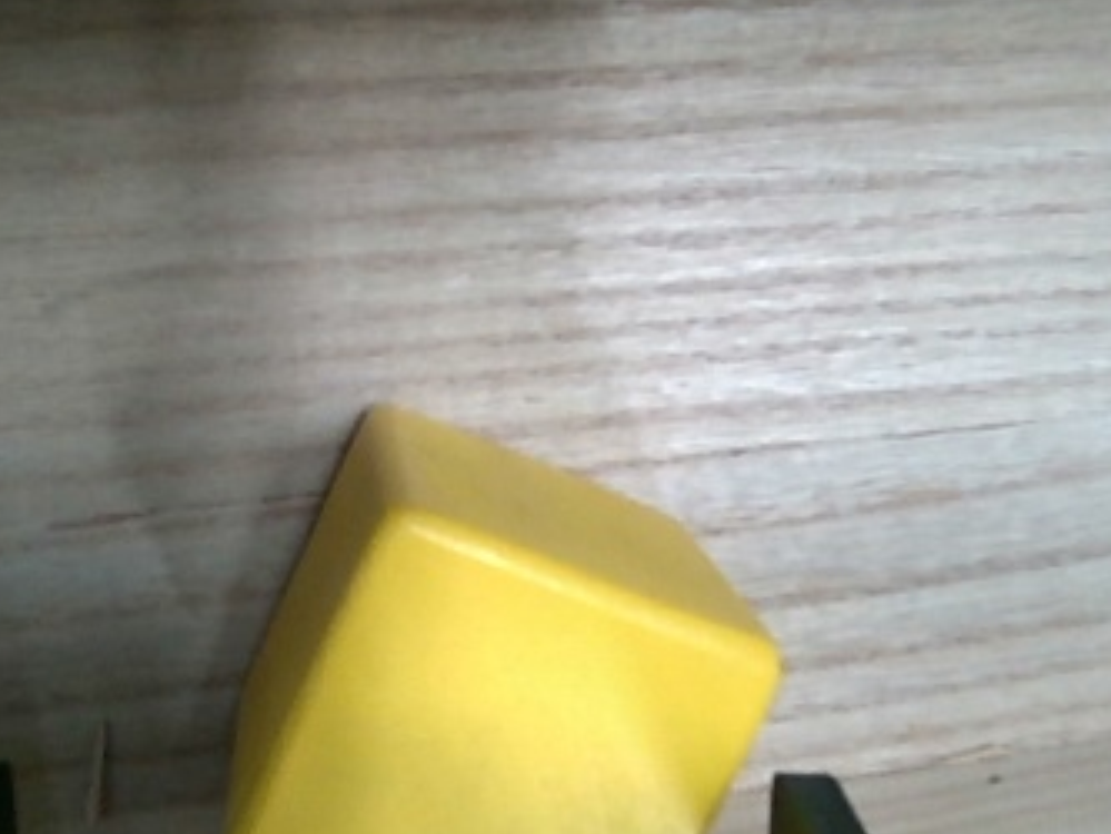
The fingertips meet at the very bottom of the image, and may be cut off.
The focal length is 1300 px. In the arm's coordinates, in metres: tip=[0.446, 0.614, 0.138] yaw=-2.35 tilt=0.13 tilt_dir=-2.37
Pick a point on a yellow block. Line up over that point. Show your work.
Yellow block: at (505, 695)
Where the gripper would land: (403, 805)
Gap right in the image ≈ 0.010 m
Gap up in the image ≈ 0.024 m
Image right, in the arm's axes = (cos(yaw), sin(yaw)) = (cos(-2.35), sin(-2.35)) = (-0.703, -0.711)
Image up, in the arm's axes = (-sin(yaw), cos(yaw)) = (0.711, -0.703)
Move = gap right × image right + gap up × image up = 0.010 × (-0.703, -0.711) + 0.024 × (0.711, -0.703) = (0.010, -0.024) m
Goal = tip + move = (0.446, 0.614) + (0.010, -0.024) = (0.456, 0.590) m
Length of the move = √(0.010² + (-0.024)²) = 0.026 m
Already lined up (within 0.02 m)? 0.026 ≥ 0.02, so no
